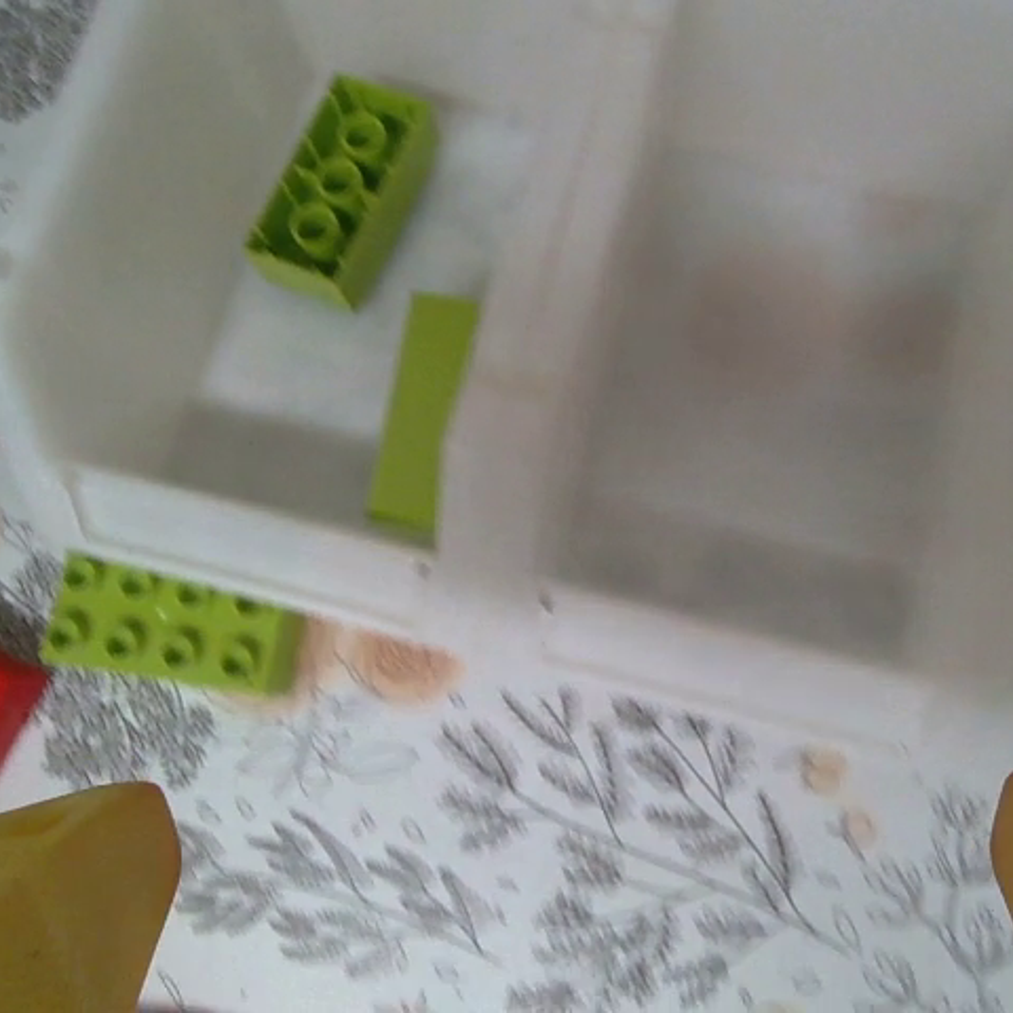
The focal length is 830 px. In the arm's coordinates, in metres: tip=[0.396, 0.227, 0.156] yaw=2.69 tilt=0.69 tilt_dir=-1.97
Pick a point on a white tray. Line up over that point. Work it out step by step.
White tray: at (739, 655)
Where the gripper would land: (604, 758)
Gap right in the image ~ 0.032 m
Gap up in the image ~ 0.024 m
Image right, in the arm's axes = (cos(yaw), sin(yaw)) = (cos(2.69), sin(2.69)) = (-0.900, 0.436)
Image up, in the arm's axes = (-sin(yaw), cos(yaw)) = (-0.436, -0.900)
Move = gap right * image right + gap up * image up = 0.032 * (-0.900, 0.436) + 0.024 * (-0.436, -0.900) = (-0.039, -0.008) m
Goal = tip + move = (0.396, 0.227) + (-0.039, -0.008) = (0.357, 0.219) m
Length of the move = sqrt((-0.039)**2 + (-0.008)**2) = 0.040 m
Lined up before the move (within 0.02 m)? 0.040 >= 0.02, so no
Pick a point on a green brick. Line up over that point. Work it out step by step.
Green brick: at (345, 190)
Where the gripper would land: (604, 758)
Gap right in the image ~ -0.074 m
Gap up in the image ~ 0.165 m
Image right, in the arm's axes = (cos(yaw), sin(yaw)) = (cos(2.69), sin(2.69)) = (-0.900, 0.436)
Image up, in the arm's axes = (-sin(yaw), cos(yaw)) = (-0.436, -0.900)
Move = gap right * image right + gap up * image up = -0.074 * (-0.900, 0.436) + 0.165 * (-0.436, -0.900) = (-0.005, -0.181) m
Goal = tip + move = (0.396, 0.227) + (-0.005, -0.181) = (0.391, 0.046) m
Length of the move = sqrt((-0.005)**2 + (-0.181)**2) = 0.181 m
Lined up before the move (within 0.02 m)? 0.181 >= 0.02, so no
